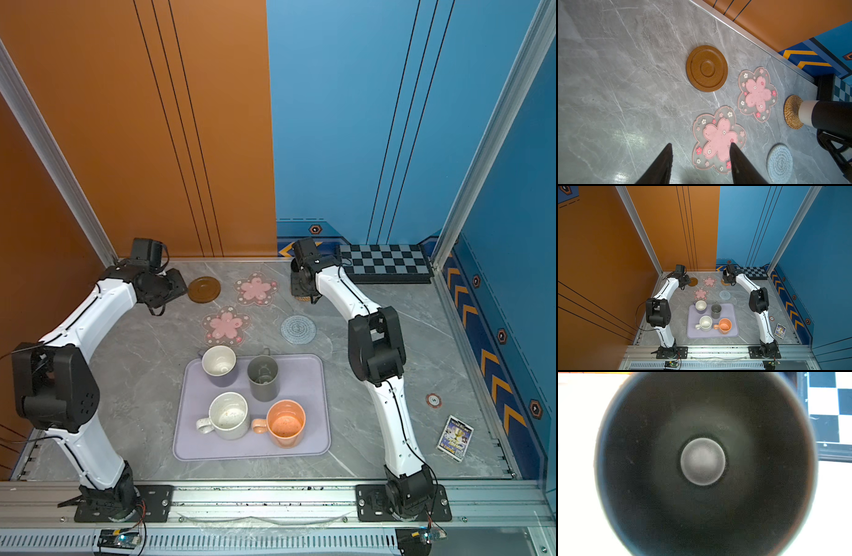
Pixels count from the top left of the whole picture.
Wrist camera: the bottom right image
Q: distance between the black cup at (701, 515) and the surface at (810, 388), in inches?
8.1 inches
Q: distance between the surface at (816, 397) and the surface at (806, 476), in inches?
6.2 inches
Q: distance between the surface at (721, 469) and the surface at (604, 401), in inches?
9.9 inches
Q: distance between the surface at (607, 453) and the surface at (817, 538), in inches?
10.5 inches
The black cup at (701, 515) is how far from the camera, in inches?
Approximately 3.7 inches.
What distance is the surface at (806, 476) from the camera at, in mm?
Close to 53 millimetres.
